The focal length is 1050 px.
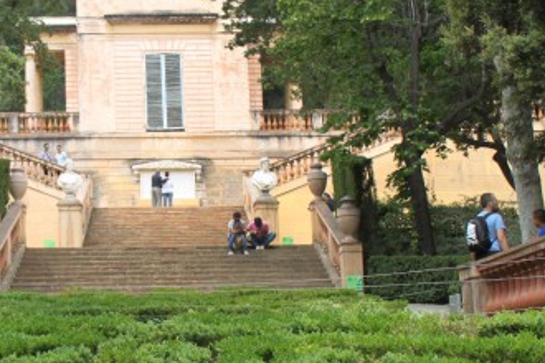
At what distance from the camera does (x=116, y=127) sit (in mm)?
34299

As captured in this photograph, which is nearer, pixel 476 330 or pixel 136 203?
pixel 476 330

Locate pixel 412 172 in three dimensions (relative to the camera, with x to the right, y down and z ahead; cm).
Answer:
(261, -16, 2035)

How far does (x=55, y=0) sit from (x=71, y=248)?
869cm

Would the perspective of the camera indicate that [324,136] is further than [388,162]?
Yes

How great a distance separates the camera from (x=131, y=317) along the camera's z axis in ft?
33.4

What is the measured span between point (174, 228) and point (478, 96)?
9.56 m

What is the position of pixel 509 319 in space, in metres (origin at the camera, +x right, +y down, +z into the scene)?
(1.81, 1.07, 8.28)

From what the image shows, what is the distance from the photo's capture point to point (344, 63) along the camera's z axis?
2184 cm

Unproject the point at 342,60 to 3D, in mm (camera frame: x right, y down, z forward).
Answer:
(1385, -2431, 21617)

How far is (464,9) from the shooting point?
15.2 m

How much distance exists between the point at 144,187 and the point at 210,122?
3145mm

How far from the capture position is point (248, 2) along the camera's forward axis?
2620cm

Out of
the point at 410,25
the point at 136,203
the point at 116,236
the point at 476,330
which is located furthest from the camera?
the point at 136,203

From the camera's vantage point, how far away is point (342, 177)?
2239 centimetres

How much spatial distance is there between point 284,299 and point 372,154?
14.6 metres

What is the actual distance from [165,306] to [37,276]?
10102 millimetres

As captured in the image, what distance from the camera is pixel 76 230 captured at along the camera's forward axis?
991 inches

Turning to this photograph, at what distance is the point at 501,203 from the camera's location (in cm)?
2671

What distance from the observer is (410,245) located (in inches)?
864

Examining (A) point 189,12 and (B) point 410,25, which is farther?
(A) point 189,12

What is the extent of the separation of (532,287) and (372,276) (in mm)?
6307

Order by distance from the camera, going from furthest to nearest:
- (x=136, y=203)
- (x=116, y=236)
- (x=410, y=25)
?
(x=136, y=203) > (x=116, y=236) > (x=410, y=25)
